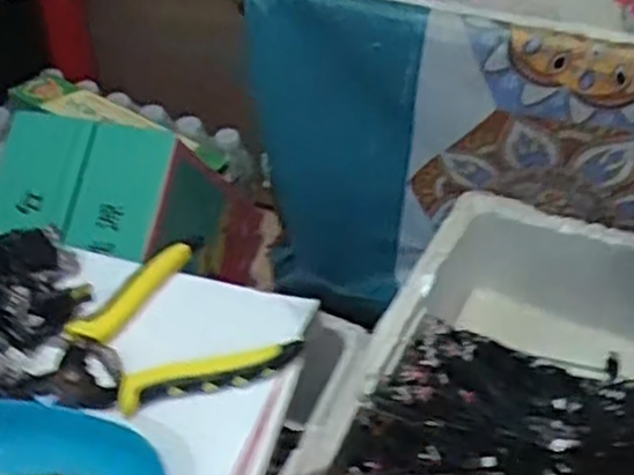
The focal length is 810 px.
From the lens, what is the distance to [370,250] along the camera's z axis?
97.9 centimetres

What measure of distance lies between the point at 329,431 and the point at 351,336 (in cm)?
14.0

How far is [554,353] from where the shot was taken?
95.6 cm

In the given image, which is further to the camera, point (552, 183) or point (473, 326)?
point (473, 326)

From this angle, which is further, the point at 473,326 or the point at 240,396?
the point at 473,326

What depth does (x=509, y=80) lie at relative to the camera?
2.519 ft

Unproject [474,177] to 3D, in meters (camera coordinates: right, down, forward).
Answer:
(0.173, -0.066, 0.881)

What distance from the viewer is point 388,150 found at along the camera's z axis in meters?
0.89

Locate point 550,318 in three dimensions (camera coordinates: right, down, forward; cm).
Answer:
(27.1, 9.4, 92.8)

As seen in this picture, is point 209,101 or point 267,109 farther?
point 209,101

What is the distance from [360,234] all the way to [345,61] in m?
0.24

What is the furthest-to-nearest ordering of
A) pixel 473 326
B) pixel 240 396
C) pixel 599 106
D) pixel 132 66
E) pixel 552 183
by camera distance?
pixel 132 66, pixel 473 326, pixel 552 183, pixel 599 106, pixel 240 396

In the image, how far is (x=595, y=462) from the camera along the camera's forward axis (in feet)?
2.12

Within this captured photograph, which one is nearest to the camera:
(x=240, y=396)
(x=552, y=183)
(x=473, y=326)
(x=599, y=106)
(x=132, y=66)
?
(x=240, y=396)

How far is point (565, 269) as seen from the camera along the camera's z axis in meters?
0.87

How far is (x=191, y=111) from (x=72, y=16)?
0.893ft

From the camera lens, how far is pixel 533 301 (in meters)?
0.92

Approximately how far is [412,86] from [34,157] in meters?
0.36

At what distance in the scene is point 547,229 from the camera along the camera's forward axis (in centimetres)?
85.3

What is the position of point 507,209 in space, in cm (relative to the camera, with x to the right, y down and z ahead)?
(20.8, -3.0, 87.4)

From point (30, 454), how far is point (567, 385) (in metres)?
0.49

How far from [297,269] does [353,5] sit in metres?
0.35

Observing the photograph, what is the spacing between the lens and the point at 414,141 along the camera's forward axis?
872 mm
